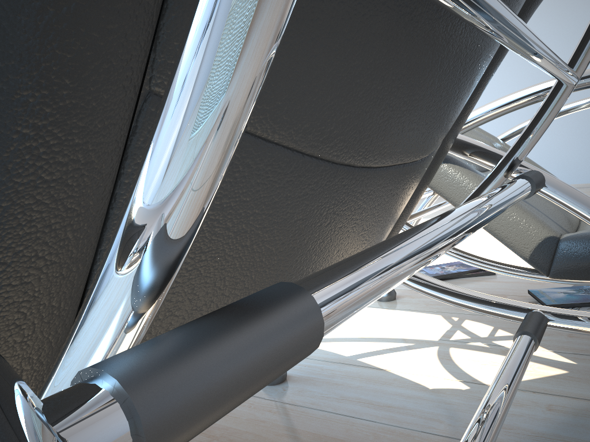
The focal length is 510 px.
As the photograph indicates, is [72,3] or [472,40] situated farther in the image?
[472,40]

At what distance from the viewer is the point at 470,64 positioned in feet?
1.42

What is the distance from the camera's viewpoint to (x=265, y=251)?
0.36m

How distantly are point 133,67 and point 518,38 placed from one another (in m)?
0.23

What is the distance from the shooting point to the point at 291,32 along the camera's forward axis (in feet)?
0.87

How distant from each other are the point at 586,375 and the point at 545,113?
0.82 metres

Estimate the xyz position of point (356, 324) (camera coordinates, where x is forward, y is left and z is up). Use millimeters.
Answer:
(1719, -208, -350)

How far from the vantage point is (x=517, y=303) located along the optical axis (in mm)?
776

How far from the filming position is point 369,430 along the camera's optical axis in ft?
3.46

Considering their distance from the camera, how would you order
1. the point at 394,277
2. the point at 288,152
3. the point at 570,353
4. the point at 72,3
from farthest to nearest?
the point at 570,353, the point at 288,152, the point at 394,277, the point at 72,3

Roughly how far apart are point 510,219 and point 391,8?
31.2 inches

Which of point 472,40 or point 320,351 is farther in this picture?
point 320,351

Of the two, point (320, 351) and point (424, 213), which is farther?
point (320, 351)

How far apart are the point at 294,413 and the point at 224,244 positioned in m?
0.93

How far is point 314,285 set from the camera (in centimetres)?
21

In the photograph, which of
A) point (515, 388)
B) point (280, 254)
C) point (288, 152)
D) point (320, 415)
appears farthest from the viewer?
point (320, 415)

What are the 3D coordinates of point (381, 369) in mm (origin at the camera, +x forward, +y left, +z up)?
(1347, -229, -391)

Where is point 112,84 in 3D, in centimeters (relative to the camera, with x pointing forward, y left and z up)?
(22, 8, 6)

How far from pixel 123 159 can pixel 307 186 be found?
0.44 ft

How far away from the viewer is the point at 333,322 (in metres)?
0.21

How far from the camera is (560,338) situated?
4.68ft

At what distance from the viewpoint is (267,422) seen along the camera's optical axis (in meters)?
1.13

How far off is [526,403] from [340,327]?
2.31 ft
